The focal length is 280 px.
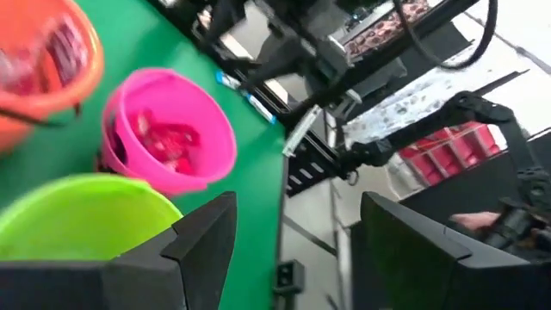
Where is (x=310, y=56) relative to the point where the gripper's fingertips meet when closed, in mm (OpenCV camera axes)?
(21, -115, 156)

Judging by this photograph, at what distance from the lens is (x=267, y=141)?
2.187 ft

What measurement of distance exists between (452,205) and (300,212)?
1.08 m

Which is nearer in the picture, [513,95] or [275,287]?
[275,287]

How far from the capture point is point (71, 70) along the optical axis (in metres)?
0.26

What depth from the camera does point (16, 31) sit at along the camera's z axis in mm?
261

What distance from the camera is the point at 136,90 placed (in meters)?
0.32

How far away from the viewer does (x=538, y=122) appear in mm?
2543

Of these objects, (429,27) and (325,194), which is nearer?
(429,27)

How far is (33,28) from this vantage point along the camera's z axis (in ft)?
0.86

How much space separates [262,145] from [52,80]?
415 millimetres

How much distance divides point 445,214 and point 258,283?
1.89 meters

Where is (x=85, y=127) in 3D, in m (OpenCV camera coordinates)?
(-0.244, -0.038, 0.351)

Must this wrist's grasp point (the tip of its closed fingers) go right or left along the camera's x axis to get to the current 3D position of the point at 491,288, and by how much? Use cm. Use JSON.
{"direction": "right", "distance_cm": 2.9}

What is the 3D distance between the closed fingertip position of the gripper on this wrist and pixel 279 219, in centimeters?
46.3

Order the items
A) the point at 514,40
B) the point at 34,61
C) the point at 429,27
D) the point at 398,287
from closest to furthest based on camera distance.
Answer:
1. the point at 398,287
2. the point at 34,61
3. the point at 429,27
4. the point at 514,40

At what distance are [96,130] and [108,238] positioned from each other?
0.16m

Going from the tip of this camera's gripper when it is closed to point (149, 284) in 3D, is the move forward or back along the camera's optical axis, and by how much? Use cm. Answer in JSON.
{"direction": "back", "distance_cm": 6.3}

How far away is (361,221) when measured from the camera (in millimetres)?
2639

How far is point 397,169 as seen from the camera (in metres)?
4.47

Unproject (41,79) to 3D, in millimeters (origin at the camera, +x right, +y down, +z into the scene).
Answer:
(-232, -77, 271)

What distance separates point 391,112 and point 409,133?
231.8cm

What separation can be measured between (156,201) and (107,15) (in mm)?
401

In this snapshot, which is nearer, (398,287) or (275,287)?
(398,287)

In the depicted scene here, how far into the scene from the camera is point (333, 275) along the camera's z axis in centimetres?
215.5

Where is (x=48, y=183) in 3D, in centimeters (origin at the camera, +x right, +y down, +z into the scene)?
(-24.2, 2.8, 29.3)

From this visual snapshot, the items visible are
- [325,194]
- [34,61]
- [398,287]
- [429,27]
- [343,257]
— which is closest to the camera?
[398,287]
